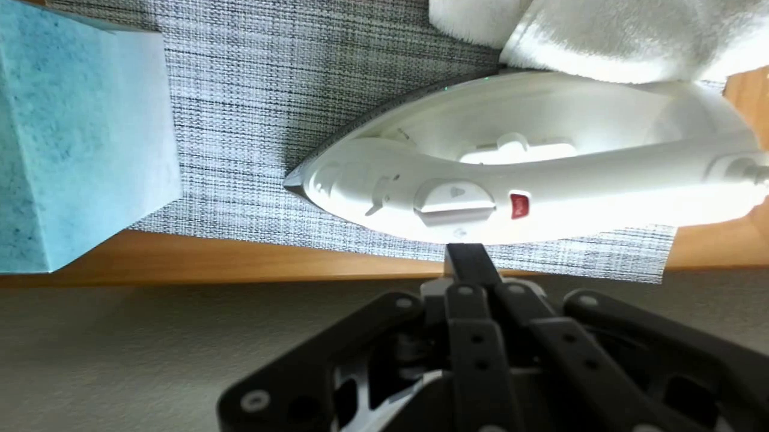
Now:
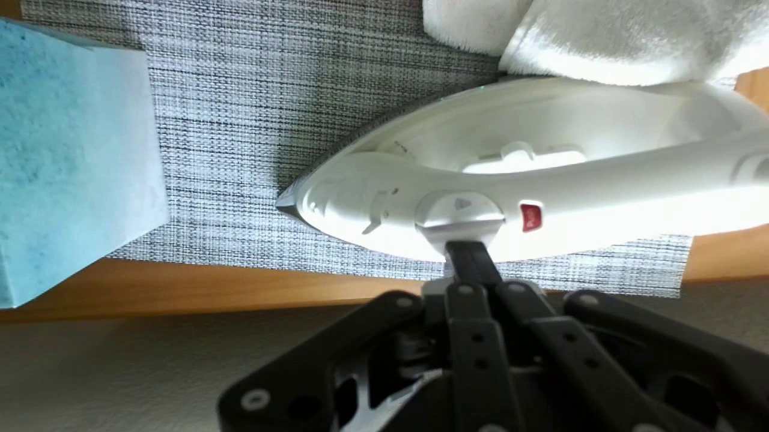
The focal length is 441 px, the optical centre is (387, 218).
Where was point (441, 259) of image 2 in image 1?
[438, 241]
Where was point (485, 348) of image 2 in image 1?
on the gripper
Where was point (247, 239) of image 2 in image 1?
[255, 215]
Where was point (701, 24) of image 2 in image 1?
[691, 27]
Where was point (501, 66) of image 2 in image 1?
[501, 59]
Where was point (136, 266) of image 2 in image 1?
[150, 237]
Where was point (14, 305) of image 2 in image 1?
[50, 270]
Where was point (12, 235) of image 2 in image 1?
[48, 207]
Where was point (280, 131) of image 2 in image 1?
[289, 113]
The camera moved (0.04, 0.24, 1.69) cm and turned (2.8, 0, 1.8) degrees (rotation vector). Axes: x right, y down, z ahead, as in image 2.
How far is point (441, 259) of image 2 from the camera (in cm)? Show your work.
In image 1: (438, 241)
Lens distortion: small
Corrected for the turn = (438, 241) rotated by (-2.8, 0, -1.8) degrees = (439, 261)
Disparity in x = 439 - 441 = -2 px, too small to triangulate
Depth by eye ~ 18.1 cm
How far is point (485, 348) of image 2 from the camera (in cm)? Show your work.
In image 1: it moves with the camera, so can't triangulate
Depth by eye ~ 9.4 cm
